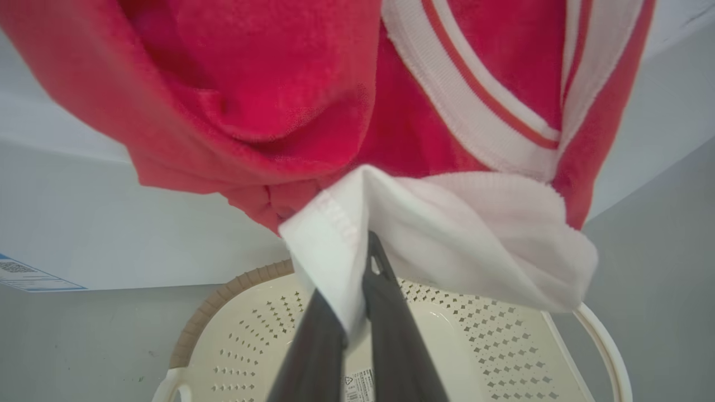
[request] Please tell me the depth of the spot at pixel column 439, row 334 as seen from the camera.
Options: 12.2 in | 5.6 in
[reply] 12.2 in
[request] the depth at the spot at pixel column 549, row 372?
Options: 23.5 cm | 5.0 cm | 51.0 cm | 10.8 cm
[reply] 23.5 cm
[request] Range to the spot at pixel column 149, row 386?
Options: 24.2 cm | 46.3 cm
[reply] 24.2 cm
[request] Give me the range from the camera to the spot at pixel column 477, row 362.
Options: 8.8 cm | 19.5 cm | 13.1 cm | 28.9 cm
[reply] 28.9 cm
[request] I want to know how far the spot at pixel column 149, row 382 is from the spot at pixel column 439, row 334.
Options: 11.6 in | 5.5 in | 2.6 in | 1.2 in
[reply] 11.6 in
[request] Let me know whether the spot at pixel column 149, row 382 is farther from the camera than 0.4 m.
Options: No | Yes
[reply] No
